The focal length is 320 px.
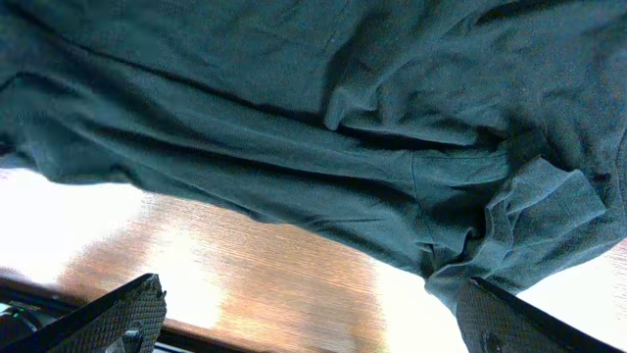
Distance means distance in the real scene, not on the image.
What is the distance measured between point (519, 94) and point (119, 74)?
1.168ft

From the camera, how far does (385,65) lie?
25.5cm

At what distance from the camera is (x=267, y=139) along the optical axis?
0.962 ft

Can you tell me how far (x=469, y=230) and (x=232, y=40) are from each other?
27.1cm

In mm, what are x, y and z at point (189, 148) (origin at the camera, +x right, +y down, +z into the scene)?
(-118, -26, 311)

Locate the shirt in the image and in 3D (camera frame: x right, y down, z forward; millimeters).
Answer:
(293, 108), at (-15, -60, 287)

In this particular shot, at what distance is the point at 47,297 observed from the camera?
1.486 feet

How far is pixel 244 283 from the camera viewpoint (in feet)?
1.230

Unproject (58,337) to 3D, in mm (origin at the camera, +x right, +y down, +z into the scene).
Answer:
(-46, 30, 58)

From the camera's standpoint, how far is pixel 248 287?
376 mm

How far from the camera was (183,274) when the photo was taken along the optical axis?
0.388 m

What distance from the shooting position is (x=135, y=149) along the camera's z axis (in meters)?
0.312

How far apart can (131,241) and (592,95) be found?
1.576 ft

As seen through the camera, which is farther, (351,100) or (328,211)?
(328,211)

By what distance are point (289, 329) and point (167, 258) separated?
173mm

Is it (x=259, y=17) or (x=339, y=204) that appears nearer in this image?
(x=259, y=17)

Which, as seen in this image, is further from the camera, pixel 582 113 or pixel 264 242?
pixel 264 242

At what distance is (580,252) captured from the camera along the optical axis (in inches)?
10.85
